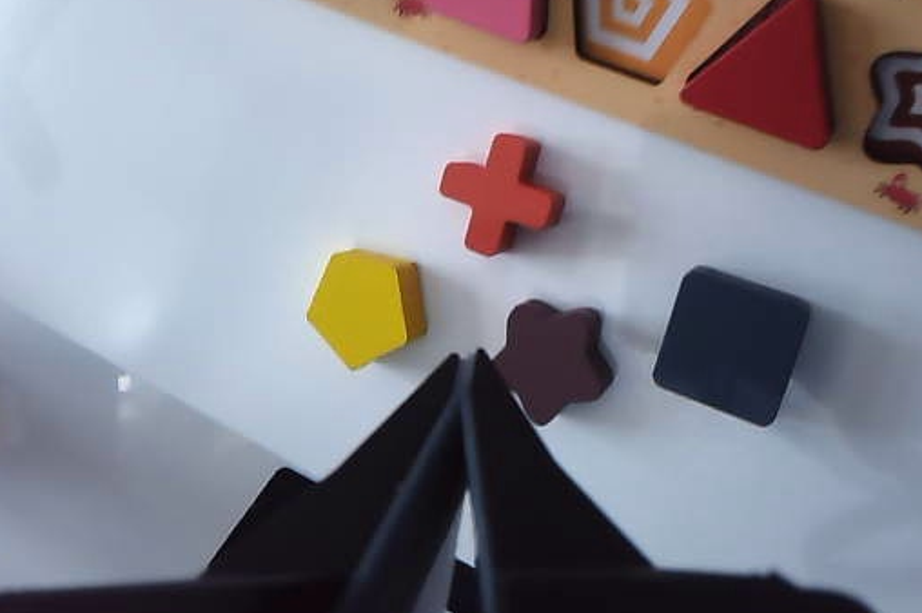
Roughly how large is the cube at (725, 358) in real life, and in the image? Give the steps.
Actual size ≈ 3.4 cm
Edge pixels: (709, 407), (752, 282)
Apparent size = √((752 - 709)² + (407 - 282)²) = 132 px
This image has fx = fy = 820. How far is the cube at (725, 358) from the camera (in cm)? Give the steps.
Distance from the camera = focal length · actual size / apparent size = 820 · 3.4 / 132 = 21.1 cm
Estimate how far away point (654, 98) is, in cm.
21.0
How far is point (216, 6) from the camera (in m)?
0.260
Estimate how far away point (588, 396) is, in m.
0.221
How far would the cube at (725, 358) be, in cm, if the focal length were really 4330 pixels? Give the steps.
Distance from the camera = focal length · actual size / apparent size = 4330 · 3.4 / 132 = 111.5 cm
